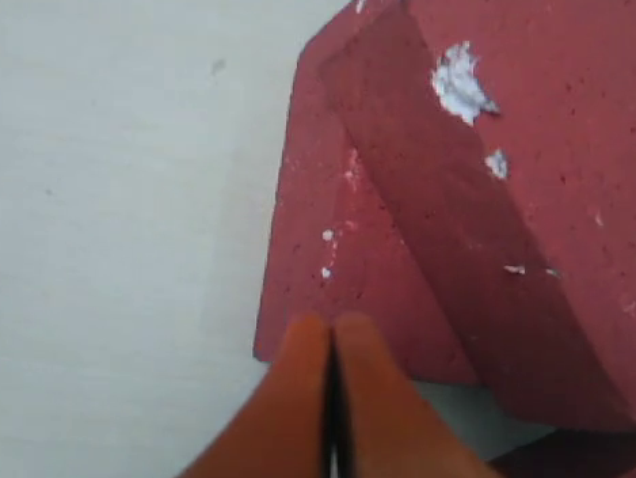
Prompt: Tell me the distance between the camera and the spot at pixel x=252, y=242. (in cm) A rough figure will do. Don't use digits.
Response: twenty-three centimetres

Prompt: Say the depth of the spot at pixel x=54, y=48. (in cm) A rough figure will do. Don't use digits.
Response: twenty-one centimetres

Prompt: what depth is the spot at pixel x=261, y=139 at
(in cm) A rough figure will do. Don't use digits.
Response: twenty-three centimetres

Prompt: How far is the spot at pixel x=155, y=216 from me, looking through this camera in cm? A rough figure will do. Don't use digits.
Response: twenty-one centimetres

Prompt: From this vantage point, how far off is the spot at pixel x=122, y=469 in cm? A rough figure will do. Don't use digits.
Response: twenty centimetres

